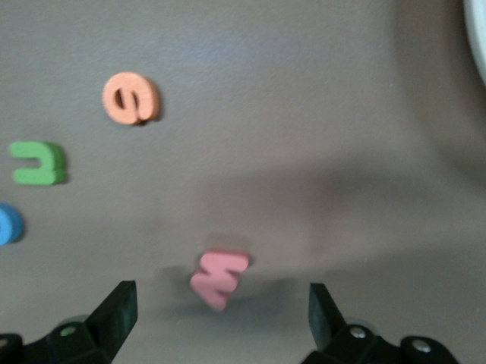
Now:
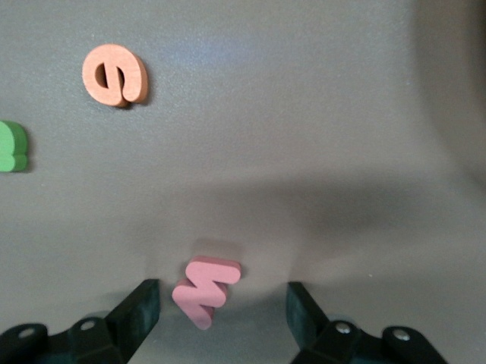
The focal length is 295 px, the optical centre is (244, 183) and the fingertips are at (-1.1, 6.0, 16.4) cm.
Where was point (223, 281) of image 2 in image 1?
[233, 270]
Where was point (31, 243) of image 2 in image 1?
[71, 241]
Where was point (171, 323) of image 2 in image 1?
[191, 306]
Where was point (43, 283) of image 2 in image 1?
[83, 275]
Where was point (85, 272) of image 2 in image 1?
[117, 265]
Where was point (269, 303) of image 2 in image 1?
[277, 286]
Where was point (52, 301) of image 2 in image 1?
[91, 289]
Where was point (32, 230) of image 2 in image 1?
[71, 231]
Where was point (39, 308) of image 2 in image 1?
[79, 294]
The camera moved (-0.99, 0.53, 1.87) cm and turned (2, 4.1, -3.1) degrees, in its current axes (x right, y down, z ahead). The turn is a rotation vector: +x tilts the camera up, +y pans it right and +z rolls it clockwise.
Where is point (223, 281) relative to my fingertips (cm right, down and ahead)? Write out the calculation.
Same point in image 1: (233, 270)
Lens distortion: small, but the shift is too small to rely on once the turn is undone
Estimated depth ≈ 13.8 cm
Right of the camera = (x - centre x) * depth / focal length = (223 - 244) * 13.8 / 295 = -1.0 cm
Down from the camera = (y - centre y) * depth / focal length = (281 - 183) * 13.8 / 295 = 4.6 cm
Offset = (right, down, depth) - fingertips = (-1.0, 4.6, 13.8) - (-1.1, 6.0, 16.4) = (0.1, -1.4, -2.6) cm
Between the fingers? maybe
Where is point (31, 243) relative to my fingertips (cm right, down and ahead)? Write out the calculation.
Same point in image 1: (71, 241)
Lens distortion: small
Corrected for the turn = (71, 241) rotated by (-2, -4.1, 3.1) degrees = (37, 244)
Parallax in x = 37 - 31 = 6 px, too small to triangulate
Estimated depth ≈ 14.5 cm
Right of the camera = (x - centre x) * depth / focal length = (31 - 244) * 14.5 / 295 = -10.5 cm
Down from the camera = (y - centre y) * depth / focal length = (243 - 183) * 14.5 / 295 = 2.9 cm
Offset = (right, down, depth) - fingertips = (-10.5, 2.9, 14.5) - (-1.1, 6.0, 16.4) = (-9.4, -3.1, -1.9) cm
Between the fingers? no
